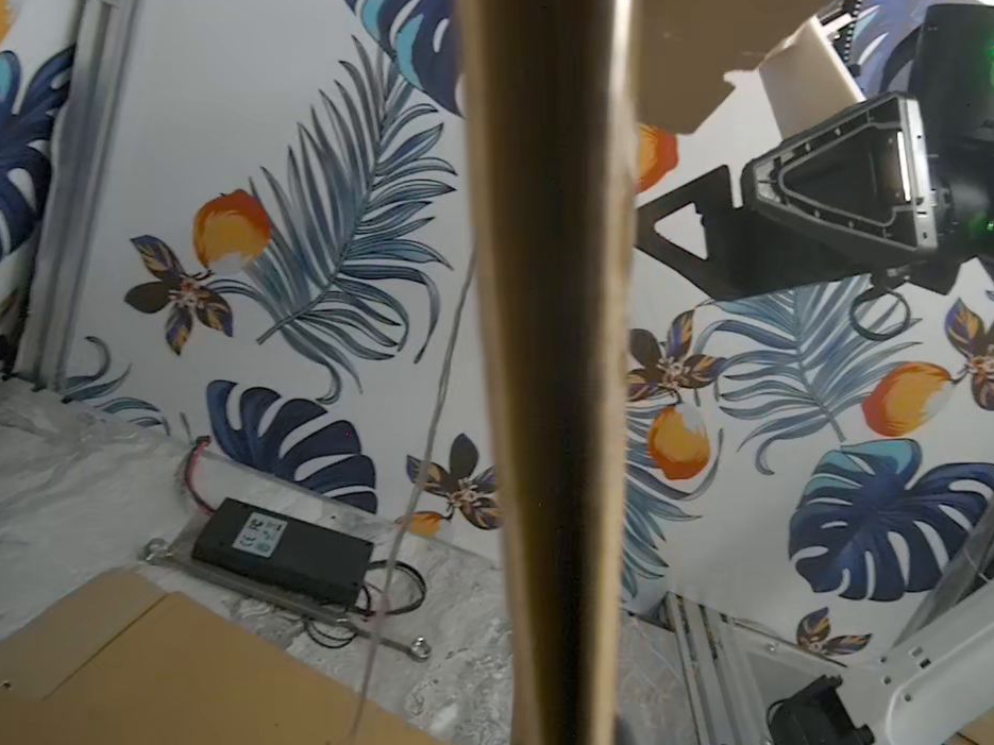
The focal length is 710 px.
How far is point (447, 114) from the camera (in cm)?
68.8
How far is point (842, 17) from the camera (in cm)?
65.5
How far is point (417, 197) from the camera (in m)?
0.71
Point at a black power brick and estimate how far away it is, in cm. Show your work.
Pixel: (303, 558)
Edges: (204, 527), (364, 577)
Size in the image = √((364 - 204)² + (577 - 527)²) = 168 px
Real size ≈ 13.9 cm
Distance from the camera = focal length · real size / size in the image = 710 · 13.9 / 168 = 58.7 cm
